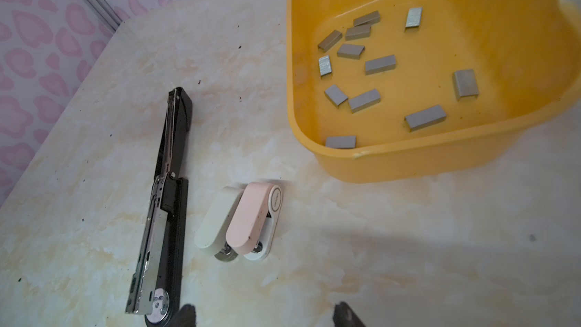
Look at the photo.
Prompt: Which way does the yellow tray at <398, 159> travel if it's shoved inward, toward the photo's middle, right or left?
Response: left

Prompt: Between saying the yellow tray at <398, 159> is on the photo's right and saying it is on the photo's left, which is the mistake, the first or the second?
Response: the second

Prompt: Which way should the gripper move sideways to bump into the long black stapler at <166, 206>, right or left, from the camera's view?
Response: left

